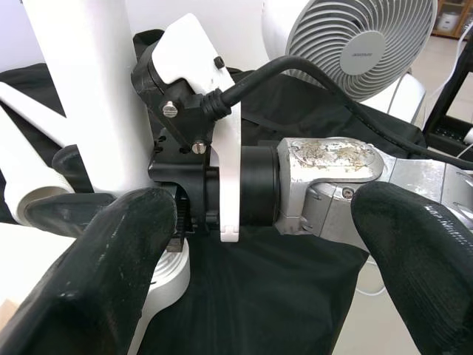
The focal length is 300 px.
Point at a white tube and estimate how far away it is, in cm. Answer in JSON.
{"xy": [46, 120], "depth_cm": 39.5}
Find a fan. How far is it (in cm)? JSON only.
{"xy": [365, 42], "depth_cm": 45.6}
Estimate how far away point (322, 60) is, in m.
0.452
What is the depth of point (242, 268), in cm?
26.9
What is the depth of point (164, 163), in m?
0.155
